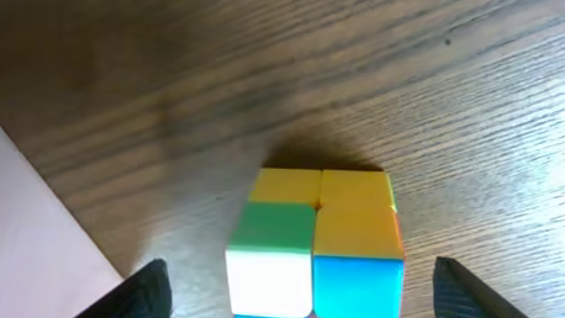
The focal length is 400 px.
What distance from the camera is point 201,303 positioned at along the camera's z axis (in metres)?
0.195

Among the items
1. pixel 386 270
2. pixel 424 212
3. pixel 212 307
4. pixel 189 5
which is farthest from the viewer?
pixel 212 307

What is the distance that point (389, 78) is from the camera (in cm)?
13.7

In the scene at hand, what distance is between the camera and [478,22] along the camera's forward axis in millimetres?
125

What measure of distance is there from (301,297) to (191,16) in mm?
98

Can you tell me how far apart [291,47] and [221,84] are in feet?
0.097

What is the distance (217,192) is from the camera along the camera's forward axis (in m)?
0.167

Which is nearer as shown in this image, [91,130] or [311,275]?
[311,275]

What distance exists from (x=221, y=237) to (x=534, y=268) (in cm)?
13.0

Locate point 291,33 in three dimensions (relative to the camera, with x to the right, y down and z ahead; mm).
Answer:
(3, -43, 135)

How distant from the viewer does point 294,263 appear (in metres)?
0.107

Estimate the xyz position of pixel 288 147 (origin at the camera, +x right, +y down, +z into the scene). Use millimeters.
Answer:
(2, -5, 154)

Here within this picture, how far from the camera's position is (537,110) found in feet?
0.442

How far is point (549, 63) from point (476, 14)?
1.18 inches

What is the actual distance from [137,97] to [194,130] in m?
0.025

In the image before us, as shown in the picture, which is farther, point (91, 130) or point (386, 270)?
point (91, 130)

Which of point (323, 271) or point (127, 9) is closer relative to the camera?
point (323, 271)

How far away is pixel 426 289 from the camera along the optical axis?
0.173 meters

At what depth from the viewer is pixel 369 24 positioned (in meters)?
0.130

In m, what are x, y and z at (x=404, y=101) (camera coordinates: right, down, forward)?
(0.043, -0.020, 0.140)

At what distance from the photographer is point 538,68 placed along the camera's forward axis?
0.129m

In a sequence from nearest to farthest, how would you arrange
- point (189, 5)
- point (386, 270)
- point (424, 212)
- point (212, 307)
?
1. point (386, 270)
2. point (189, 5)
3. point (424, 212)
4. point (212, 307)
